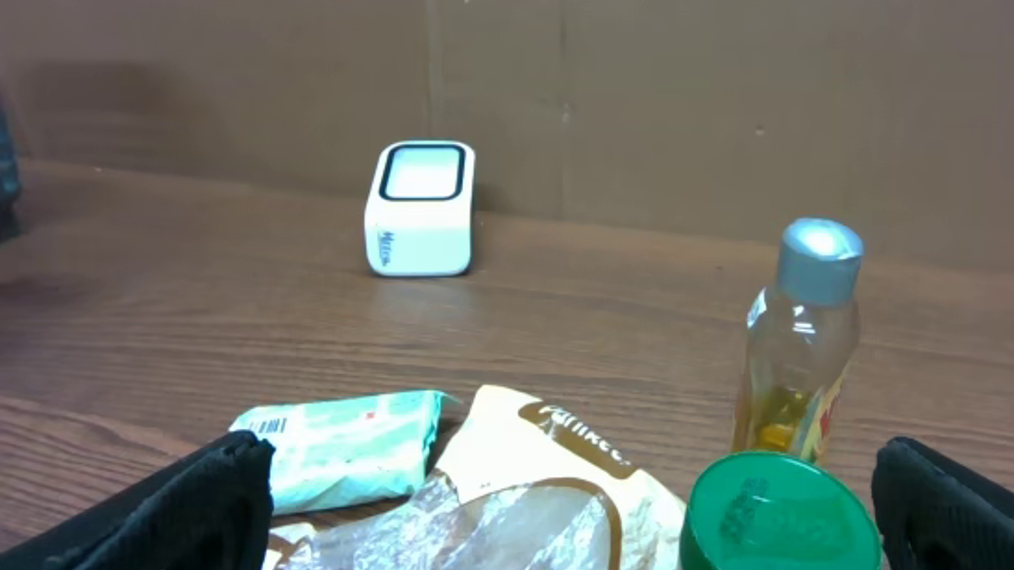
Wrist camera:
<question>Picture a shutter sliding down over the image from the top. Which gets covered first: the white barcode scanner or the teal packet at <352, 443>?</question>
<answer>the white barcode scanner</answer>
<question>If a box is put right beside the green-lidded jar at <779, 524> on its left-hand side in the picture, is it horizontally closer to the white barcode scanner than the green-lidded jar is?</question>
<answer>yes</answer>
<question>Suppose the planner flips the frame vertically. Which side, left or right, holds the green-lidded jar?</question>
<answer>right</answer>
<question>Which would a tape measure from the camera show a bigger reading for, the green-lidded jar or the white barcode scanner?</question>
<answer>the white barcode scanner</answer>
